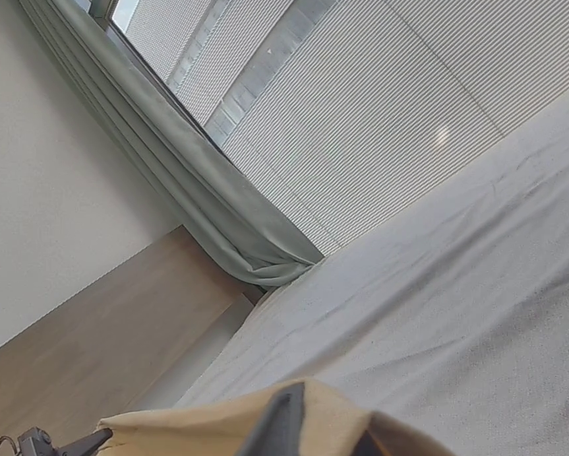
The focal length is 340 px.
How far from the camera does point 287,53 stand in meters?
1.107

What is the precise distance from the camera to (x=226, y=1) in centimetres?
112.0

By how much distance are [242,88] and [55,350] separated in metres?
1.112

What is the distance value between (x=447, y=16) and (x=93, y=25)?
147.3cm

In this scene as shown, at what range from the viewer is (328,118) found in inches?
44.97

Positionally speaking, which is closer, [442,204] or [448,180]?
[442,204]

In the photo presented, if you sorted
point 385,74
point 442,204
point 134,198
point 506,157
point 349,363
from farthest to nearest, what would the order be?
point 134,198, point 385,74, point 442,204, point 506,157, point 349,363

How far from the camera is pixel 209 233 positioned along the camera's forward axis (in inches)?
52.91

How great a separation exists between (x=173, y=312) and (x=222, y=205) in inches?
17.46

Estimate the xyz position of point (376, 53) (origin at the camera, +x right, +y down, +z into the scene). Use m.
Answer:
(0.288, -0.547, 0.974)

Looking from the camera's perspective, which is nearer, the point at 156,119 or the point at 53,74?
the point at 156,119

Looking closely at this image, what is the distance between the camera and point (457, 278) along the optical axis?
1.421 ft

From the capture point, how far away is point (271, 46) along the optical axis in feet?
3.682

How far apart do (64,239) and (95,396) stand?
1.890 ft

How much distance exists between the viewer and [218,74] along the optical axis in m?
1.269

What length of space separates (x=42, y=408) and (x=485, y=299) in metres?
1.126

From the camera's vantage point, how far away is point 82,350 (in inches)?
38.26

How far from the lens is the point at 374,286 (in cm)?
65.6

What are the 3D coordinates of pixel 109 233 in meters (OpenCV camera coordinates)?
(-0.694, 0.026, 1.283)

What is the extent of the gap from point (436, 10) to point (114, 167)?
1410 millimetres

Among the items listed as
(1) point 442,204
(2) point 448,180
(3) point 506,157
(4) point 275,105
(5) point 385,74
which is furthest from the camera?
(4) point 275,105

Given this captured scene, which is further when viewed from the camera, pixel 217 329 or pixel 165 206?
pixel 165 206

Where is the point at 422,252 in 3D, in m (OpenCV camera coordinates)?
(0.258, 0.047, 0.610)
